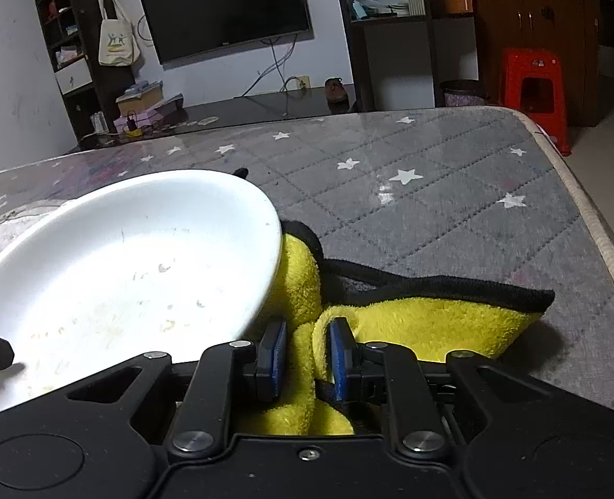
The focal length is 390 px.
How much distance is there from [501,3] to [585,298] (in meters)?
2.136

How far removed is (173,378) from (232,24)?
2447mm

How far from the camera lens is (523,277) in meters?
0.192

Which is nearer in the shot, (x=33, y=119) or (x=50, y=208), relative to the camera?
(x=50, y=208)

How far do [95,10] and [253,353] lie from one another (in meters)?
2.878

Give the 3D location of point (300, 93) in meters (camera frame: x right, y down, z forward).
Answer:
(-0.038, -0.912, 2.176)

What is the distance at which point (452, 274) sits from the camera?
207 millimetres

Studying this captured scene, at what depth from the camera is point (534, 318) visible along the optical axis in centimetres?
12.2

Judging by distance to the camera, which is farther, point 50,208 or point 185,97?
point 185,97

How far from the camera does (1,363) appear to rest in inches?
7.24

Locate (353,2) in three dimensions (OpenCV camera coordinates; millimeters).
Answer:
(217, -1141, 1555)

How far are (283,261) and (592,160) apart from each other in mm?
2098

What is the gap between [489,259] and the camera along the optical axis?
210 mm

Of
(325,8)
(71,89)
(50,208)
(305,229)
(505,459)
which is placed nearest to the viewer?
(505,459)

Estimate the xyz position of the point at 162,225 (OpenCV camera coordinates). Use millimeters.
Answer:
(-97, -15, 250)

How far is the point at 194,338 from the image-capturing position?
0.180 metres

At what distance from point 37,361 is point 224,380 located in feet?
0.611

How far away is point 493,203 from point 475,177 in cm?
4.1

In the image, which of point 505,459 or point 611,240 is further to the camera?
point 611,240

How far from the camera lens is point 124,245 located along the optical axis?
0.251 meters

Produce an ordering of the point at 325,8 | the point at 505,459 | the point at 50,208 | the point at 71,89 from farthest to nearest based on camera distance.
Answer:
the point at 71,89
the point at 325,8
the point at 50,208
the point at 505,459

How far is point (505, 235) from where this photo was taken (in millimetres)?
223

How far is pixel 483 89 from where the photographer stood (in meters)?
1.733
